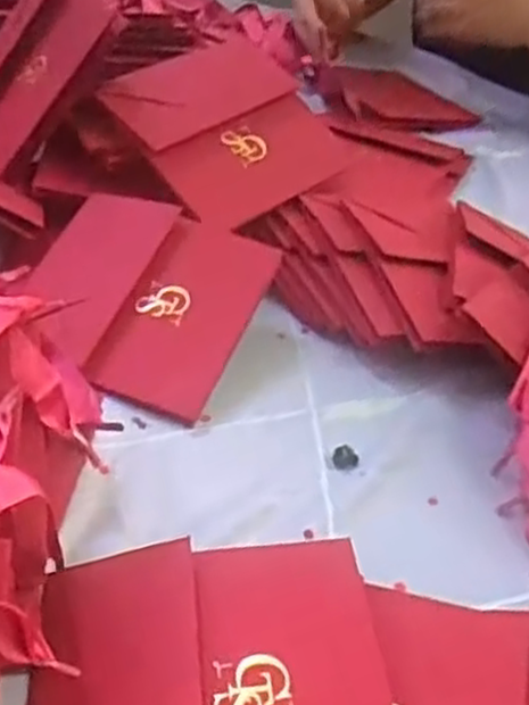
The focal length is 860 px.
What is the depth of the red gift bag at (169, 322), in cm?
52.5
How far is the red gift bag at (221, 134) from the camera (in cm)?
61.9
